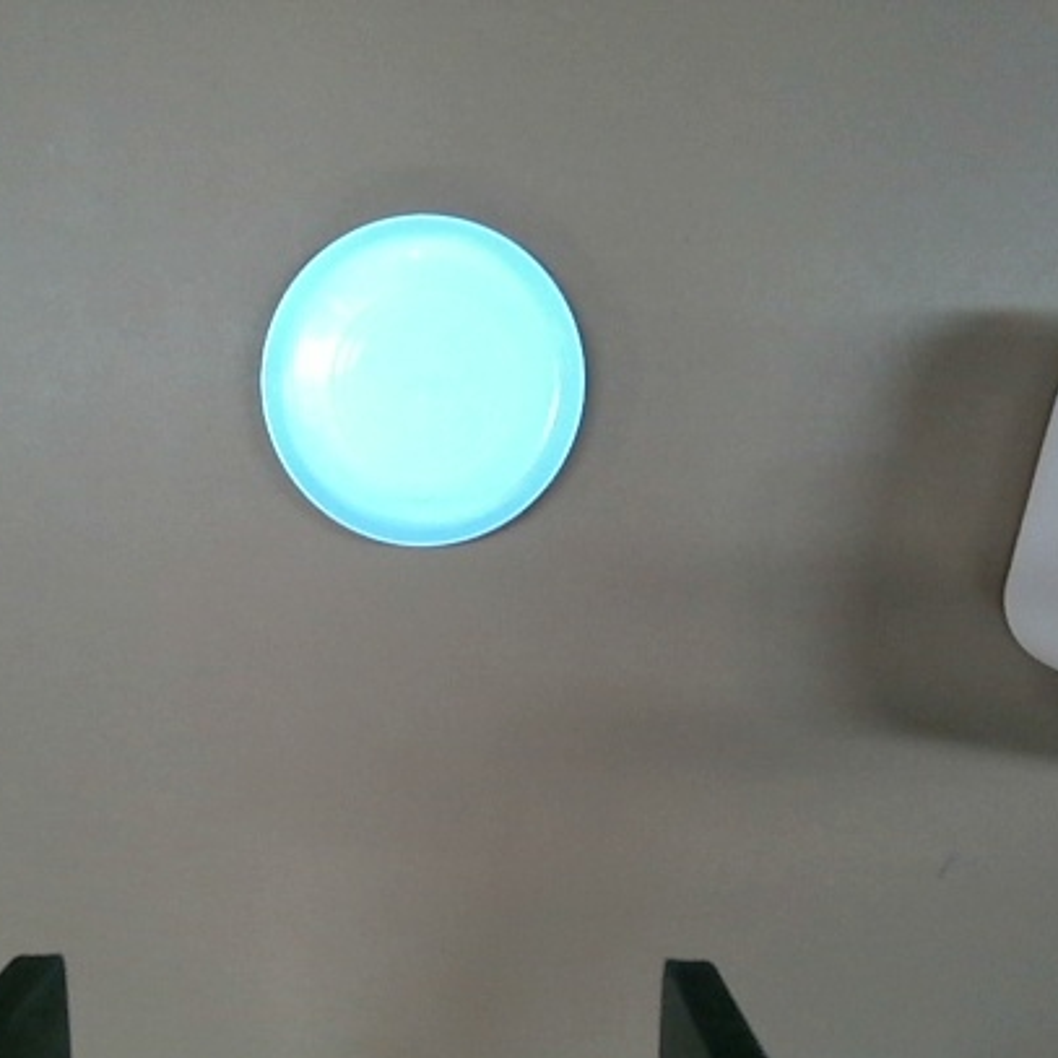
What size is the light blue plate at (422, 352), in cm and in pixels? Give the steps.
Real size ≈ 18.2 cm
Edges: (422, 217), (422, 544)
Size in the image = 544 - 217 = 327 px
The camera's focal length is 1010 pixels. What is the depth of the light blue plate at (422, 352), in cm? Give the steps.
Depth = focal length · real size / size in the image = 1010 · 18.2 / 327 = 56.2 cm
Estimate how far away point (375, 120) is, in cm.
56.0
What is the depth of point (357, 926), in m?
0.658
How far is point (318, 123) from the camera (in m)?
0.561
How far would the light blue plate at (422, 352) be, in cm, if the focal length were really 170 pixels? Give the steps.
Depth = focal length · real size / size in the image = 170 · 18.2 / 327 = 9.5 cm
